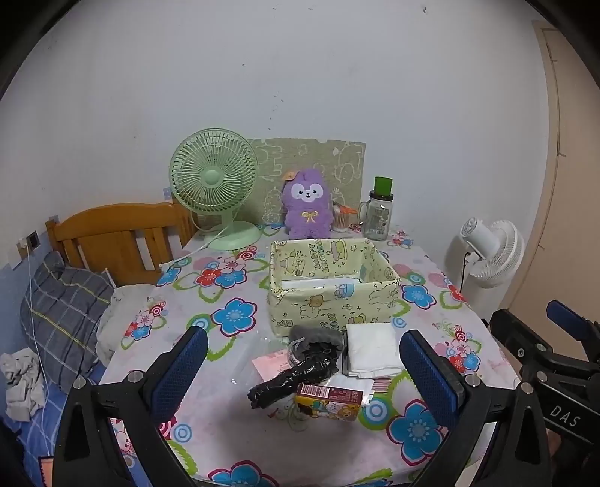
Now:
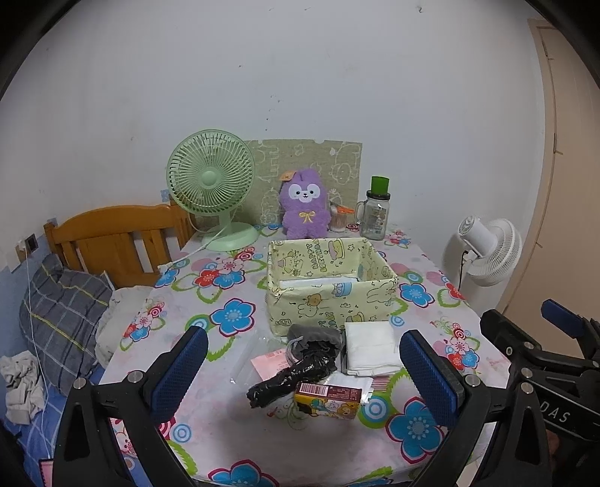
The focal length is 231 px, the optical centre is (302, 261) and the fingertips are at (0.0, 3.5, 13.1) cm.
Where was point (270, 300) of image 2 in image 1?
[272, 301]
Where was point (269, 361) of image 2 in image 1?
[270, 362]
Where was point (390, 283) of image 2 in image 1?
[393, 285]
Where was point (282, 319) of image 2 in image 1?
[283, 320]
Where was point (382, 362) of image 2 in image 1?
[384, 364]
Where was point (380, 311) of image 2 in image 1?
[382, 312]
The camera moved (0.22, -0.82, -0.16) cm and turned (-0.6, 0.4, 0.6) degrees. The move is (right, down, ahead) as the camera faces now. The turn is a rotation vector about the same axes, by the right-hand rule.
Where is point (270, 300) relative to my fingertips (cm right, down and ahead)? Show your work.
Same point in image 1: (272, 301)
Lens distortion: small
With the camera's turn undone = (272, 301) rotated by (0.6, -0.4, -0.6) degrees = (271, 299)
Disparity in x = 271 − 270 = 1 px, too small to triangulate
Estimated depth ≈ 31.5 cm
Right of the camera = (x − centre x) × depth / focal length = (270 − 302) × 31.5 / 231 = -4.4 cm
Down from the camera = (y − centre y) × depth / focal length = (300 − 261) × 31.5 / 231 = 5.3 cm
From the fingertips = (right, down, depth) − fingertips = (-4.4, 5.3, 31.5) − (0.0, 3.5, 13.1) = (-4.4, 1.8, 18.4) cm
Between the fingers? no
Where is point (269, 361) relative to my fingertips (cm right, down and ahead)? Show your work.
Same point in image 1: (270, 362)
Lens distortion: small
With the camera's turn undone = (270, 362) rotated by (0.6, -0.4, -0.6) degrees = (270, 360)
Disparity in x = 270 − 269 = 1 px, too small to triangulate
Estimated depth ≈ 29.5 cm
Right of the camera ≈ -4.6 cm
Down from the camera ≈ 13.7 cm
From the fingertips = (right, down, depth) − fingertips = (-4.6, 13.7, 29.5) − (0.0, 3.5, 13.1) = (-4.6, 10.2, 16.4) cm
Between the fingers? no
